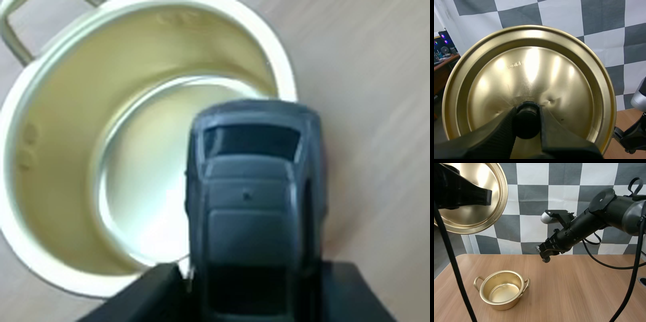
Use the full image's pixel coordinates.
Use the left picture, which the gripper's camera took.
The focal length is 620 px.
The distance from the camera to the pot at column 50, row 105 is 37 cm.
The distance between the lens and the surface at column 371, row 115 is 35 cm.
Taking the dark grey toy car at column 254, row 241 as the reference, the surface at column 125, row 88 is farther away by 30 cm.
